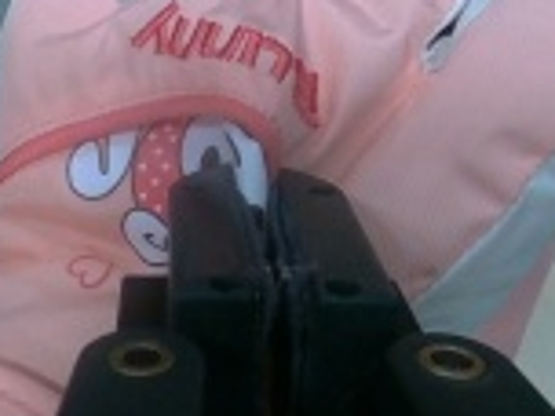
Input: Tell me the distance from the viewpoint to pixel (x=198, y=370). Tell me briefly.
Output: About 0.071 meters from the camera.
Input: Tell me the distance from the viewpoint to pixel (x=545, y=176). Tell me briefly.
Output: About 0.118 meters from the camera.
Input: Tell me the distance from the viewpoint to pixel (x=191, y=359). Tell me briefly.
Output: About 0.073 meters from the camera.
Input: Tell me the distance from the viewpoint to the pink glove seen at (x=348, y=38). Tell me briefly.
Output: About 0.127 meters from the camera.
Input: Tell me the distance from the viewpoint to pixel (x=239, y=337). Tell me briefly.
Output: About 0.079 meters from the camera.
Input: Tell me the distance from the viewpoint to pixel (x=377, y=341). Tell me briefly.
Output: About 0.080 meters from the camera.
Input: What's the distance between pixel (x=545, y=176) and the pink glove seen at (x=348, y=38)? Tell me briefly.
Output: Looks like 0.036 meters.
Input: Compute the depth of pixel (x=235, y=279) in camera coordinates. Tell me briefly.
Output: 0.082 meters or so.
